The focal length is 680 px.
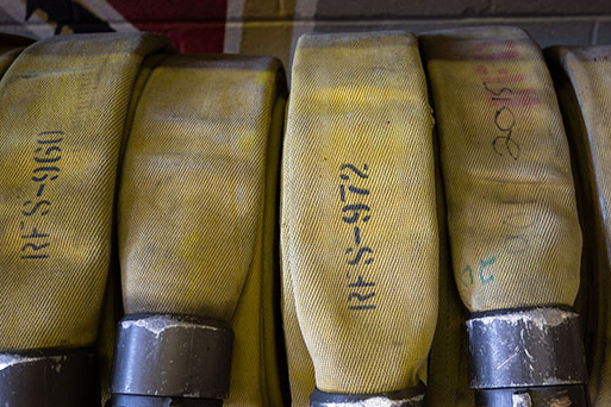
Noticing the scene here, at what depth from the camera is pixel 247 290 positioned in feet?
2.38

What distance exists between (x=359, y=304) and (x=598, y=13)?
1.11 m

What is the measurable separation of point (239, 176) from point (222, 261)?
10 cm

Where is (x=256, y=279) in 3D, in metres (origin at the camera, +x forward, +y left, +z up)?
(0.73, 0.05, -0.08)

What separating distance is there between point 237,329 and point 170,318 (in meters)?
0.10

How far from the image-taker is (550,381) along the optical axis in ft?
1.91

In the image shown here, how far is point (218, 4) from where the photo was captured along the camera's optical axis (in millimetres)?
1495

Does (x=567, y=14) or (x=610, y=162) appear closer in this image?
(x=610, y=162)

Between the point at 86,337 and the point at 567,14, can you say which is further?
the point at 567,14

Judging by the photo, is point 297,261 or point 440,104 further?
point 440,104

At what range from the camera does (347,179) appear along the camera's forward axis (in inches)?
26.3

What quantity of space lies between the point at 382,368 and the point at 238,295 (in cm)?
18

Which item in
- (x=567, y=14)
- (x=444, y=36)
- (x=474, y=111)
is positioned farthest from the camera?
(x=567, y=14)

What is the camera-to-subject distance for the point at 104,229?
0.70m

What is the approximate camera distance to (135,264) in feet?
2.28

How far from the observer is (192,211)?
72cm

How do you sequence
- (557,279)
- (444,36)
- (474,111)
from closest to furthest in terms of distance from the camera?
(557,279), (474,111), (444,36)

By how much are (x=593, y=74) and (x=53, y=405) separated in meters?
0.68

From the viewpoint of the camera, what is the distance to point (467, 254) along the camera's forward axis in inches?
26.0

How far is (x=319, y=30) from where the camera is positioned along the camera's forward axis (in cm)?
150

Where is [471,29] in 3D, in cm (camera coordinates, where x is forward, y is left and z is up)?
(90, -22, 23)

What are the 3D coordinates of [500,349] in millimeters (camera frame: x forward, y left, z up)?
(603, -177, -132)

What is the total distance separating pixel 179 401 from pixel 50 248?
0.67 feet
